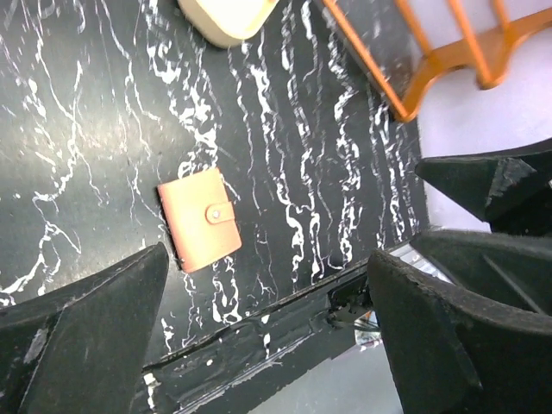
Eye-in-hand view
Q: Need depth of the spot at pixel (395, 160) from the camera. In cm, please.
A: Estimated at 65.7 cm.
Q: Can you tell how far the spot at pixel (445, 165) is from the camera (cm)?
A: It's 25.6 cm away.
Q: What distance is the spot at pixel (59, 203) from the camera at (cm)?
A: That's 32.1 cm.
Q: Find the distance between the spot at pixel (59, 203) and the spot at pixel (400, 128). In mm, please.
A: About 595 mm, straight-line.
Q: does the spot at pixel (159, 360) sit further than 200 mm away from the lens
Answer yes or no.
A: Yes.
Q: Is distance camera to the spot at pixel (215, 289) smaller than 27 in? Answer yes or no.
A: Yes.
